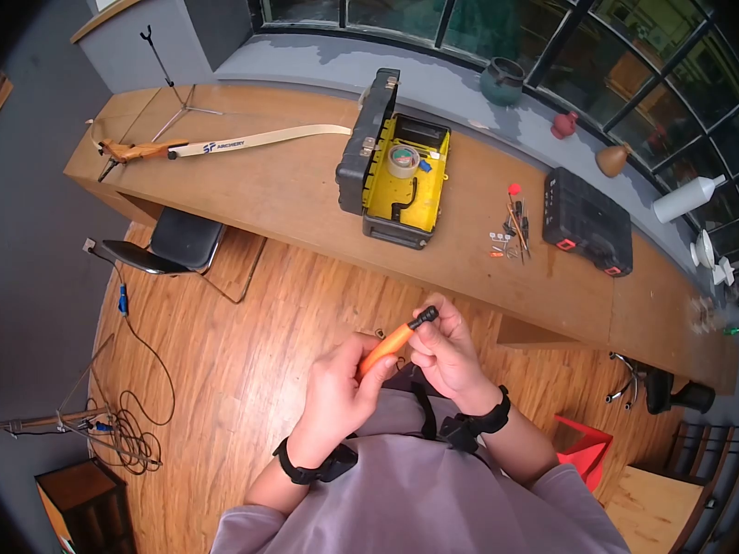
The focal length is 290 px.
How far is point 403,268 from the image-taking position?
2.465 ft

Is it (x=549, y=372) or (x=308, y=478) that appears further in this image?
(x=549, y=372)

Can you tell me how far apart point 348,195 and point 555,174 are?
72.2 centimetres

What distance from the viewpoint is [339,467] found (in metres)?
0.311

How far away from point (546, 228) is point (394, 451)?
2.630ft

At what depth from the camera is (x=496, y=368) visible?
1.513 m

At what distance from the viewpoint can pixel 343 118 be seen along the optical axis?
2.744ft

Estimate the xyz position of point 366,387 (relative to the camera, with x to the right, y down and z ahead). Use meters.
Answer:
(-0.003, 0.120, 0.293)

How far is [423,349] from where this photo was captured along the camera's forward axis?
330mm

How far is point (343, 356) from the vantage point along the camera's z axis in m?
0.284

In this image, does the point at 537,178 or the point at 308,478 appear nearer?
the point at 308,478

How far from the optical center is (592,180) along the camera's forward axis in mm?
769

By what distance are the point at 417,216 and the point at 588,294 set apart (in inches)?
25.87

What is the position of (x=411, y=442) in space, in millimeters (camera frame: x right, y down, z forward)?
(57, 233, 349)

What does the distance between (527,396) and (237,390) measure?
68.63 inches

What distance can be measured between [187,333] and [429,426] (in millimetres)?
1557

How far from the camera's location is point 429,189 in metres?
0.801

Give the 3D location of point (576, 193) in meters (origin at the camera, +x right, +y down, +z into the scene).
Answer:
(0.679, -0.283, 0.725)

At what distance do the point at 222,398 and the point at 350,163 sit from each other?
1.456m

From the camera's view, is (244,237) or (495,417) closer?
(495,417)

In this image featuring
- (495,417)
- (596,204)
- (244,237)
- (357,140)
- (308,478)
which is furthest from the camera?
(244,237)

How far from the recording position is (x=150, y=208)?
1078 mm

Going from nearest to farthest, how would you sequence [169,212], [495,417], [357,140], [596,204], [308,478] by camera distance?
1. [308,478]
2. [495,417]
3. [357,140]
4. [596,204]
5. [169,212]
